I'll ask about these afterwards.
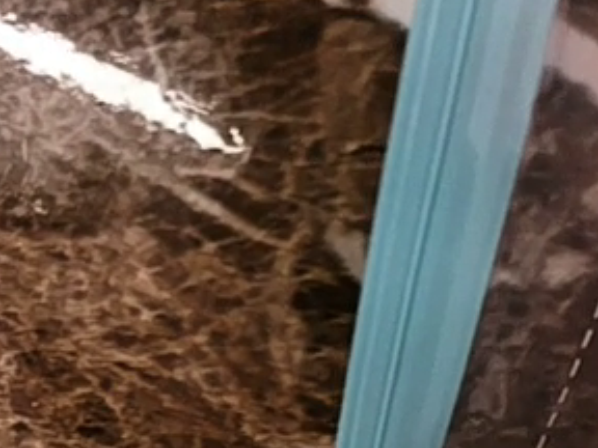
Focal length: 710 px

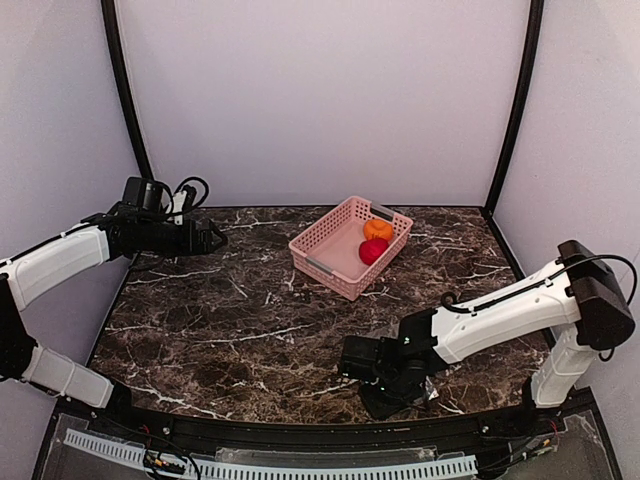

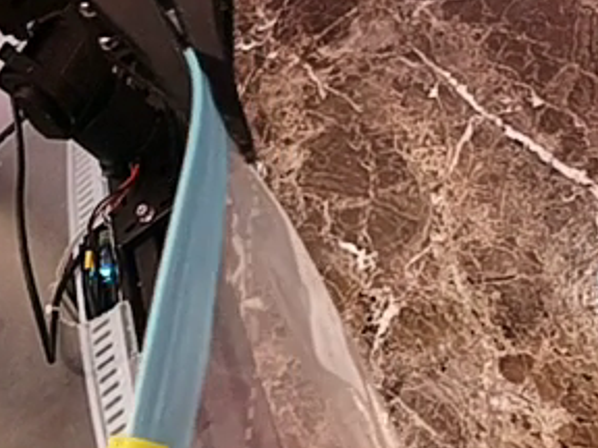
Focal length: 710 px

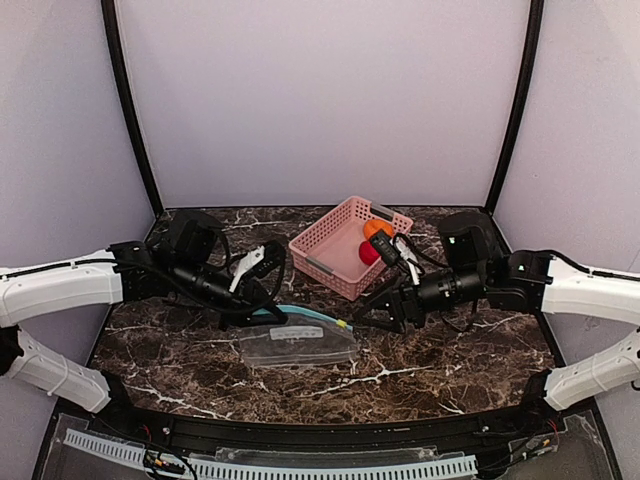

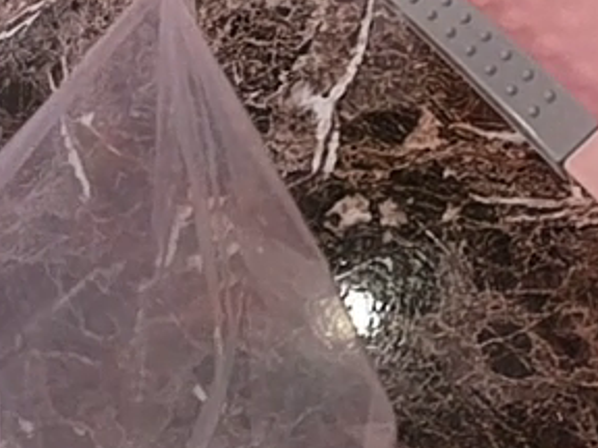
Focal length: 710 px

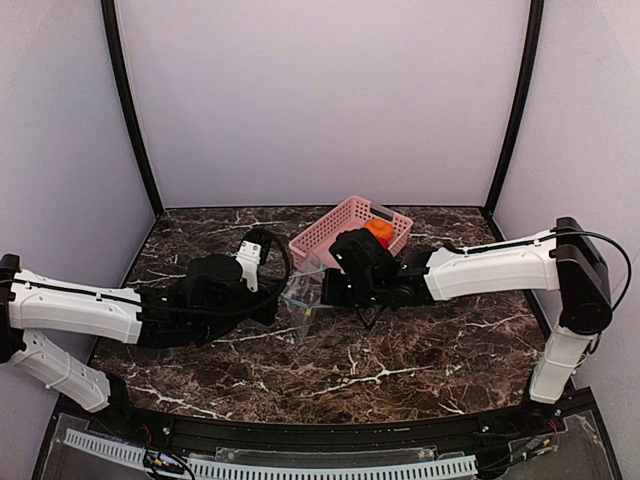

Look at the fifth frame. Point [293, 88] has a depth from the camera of 26.0 centimeters.
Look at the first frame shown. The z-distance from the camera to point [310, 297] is 7.8 centimeters.
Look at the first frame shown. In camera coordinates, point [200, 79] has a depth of 7.0 centimeters.
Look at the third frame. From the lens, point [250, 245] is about 15.6 centimeters away.
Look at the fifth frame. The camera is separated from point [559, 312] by 19.3 centimeters.
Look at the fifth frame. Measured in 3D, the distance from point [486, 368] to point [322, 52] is 12.9 centimeters.
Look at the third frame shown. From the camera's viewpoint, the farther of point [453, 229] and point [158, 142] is point [158, 142].
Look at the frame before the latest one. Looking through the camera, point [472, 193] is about 21.5 centimeters away.
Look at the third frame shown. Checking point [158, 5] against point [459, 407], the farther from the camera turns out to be point [459, 407].
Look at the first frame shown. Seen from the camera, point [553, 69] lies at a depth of 6.4 centimeters.
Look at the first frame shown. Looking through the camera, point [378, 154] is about 7.0 centimeters away.
